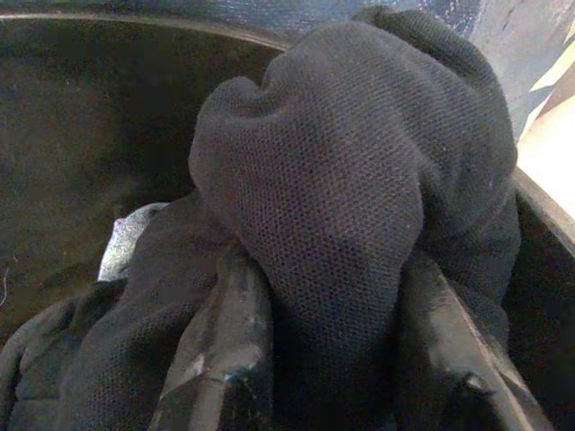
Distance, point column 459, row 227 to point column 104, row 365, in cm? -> approximately 9.2 cm
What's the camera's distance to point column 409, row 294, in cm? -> approximately 6.8 cm
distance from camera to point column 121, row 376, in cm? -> approximately 8.7 cm
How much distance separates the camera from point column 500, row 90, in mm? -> approximately 82 mm
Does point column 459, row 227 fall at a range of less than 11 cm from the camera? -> yep
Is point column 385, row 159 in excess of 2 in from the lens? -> yep
